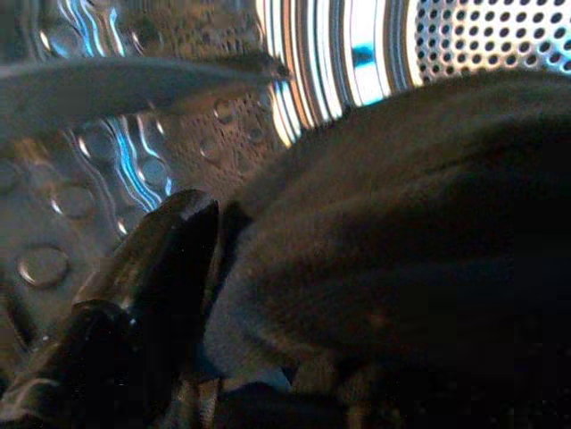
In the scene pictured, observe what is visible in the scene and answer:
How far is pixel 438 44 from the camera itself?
39.5cm

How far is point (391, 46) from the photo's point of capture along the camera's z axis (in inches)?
16.15

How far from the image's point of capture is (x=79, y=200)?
23.1 cm

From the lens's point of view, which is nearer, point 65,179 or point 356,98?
point 65,179

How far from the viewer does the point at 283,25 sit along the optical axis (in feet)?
1.36

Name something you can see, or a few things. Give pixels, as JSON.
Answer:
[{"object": "big dark garment", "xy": [402, 267]}]

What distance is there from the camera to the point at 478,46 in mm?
382

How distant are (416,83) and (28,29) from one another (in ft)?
1.22

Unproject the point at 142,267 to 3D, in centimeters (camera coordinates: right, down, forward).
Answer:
(-2.4, 1.0, 6.1)

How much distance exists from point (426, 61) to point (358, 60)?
0.08m

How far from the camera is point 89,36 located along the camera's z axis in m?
0.27

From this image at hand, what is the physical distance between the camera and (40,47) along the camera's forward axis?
23.3 centimetres

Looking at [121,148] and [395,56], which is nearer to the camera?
[121,148]

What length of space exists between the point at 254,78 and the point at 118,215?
22.3cm

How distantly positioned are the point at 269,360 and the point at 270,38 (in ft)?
1.39

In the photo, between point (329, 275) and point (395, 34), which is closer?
point (329, 275)

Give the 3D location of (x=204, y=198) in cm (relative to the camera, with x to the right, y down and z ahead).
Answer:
(-2.0, -0.3, 8.7)

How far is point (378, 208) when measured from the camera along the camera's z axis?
61 mm
